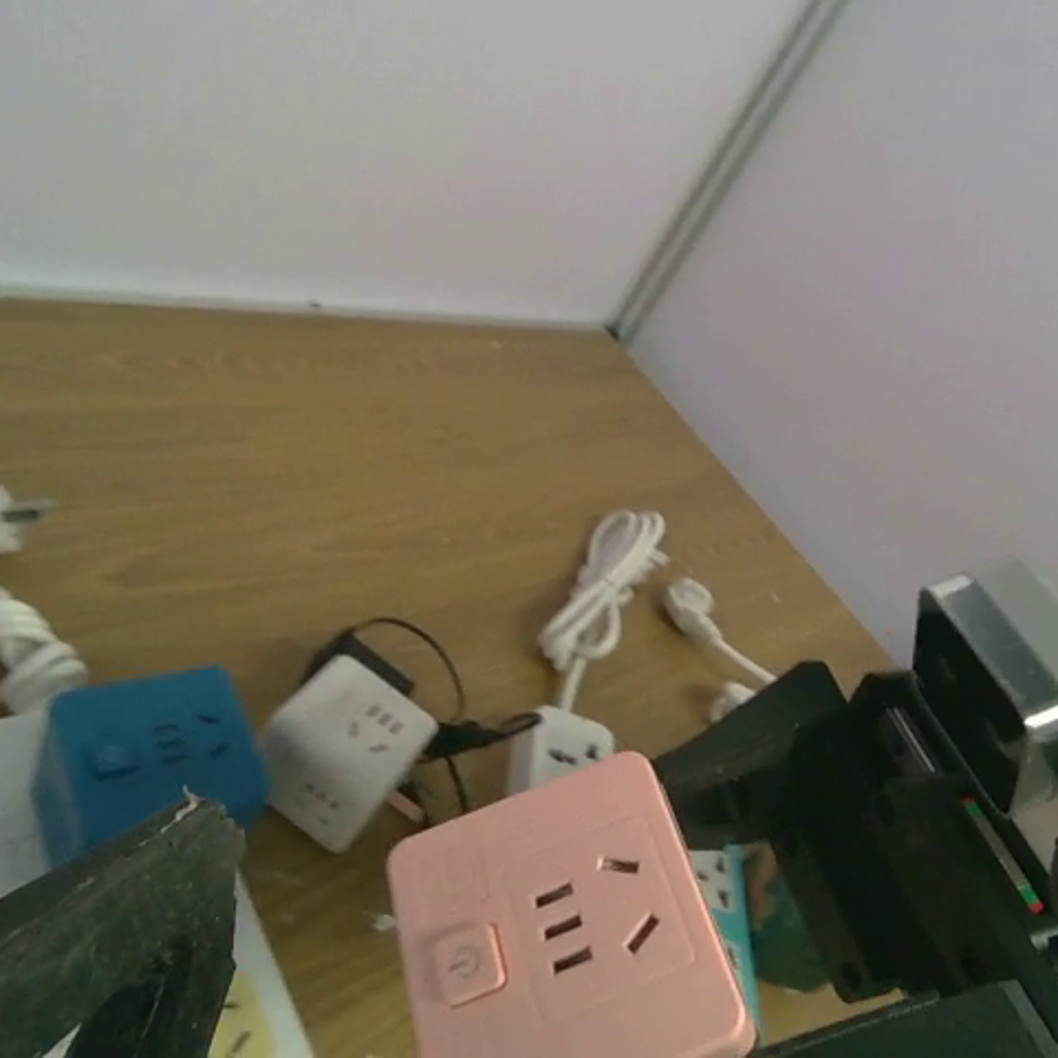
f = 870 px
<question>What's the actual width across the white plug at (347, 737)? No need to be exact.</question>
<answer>Approximately 6 centimeters.</answer>
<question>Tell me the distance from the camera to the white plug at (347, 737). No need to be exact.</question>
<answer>Approximately 37 centimeters.</answer>
